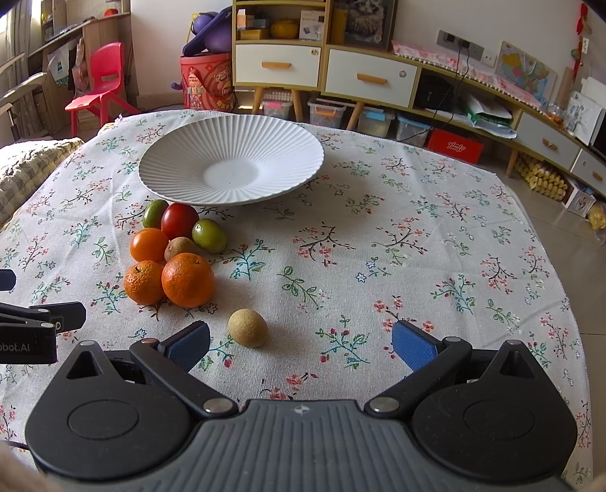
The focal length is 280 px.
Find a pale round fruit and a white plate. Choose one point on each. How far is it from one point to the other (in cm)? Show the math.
Pale round fruit: pixel (248, 327), depth ≈ 17.1 cm
White plate: pixel (166, 159), depth ≈ 28.9 cm
Gap in the image plane ≈ 20.1 cm
Depth gap = 28.9 − 17.1 = 11.8 cm
Distance = √(gap in the image plane² + depth gap²) = √(20.1² + 11.8²) = 23.3 cm
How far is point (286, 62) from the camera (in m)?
0.926
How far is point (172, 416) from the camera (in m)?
0.049
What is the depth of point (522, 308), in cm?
22.1
